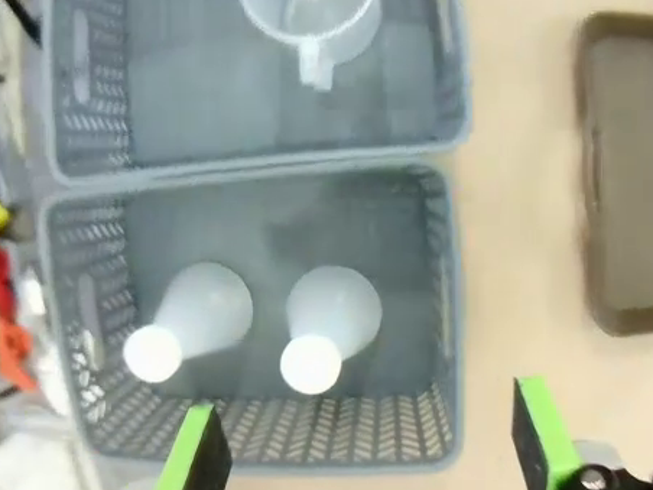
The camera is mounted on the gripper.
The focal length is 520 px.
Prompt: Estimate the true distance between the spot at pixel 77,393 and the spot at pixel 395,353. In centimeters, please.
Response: 28.1 cm.

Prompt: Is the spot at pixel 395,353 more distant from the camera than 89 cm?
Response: No.

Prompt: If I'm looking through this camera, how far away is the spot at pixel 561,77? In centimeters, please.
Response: 42.1 cm.

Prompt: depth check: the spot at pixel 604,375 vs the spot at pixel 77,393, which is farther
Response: The spot at pixel 604,375.

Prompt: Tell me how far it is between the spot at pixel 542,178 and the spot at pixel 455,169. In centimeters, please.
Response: 7.9 cm.

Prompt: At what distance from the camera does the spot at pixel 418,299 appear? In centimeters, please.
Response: 45.9 cm.

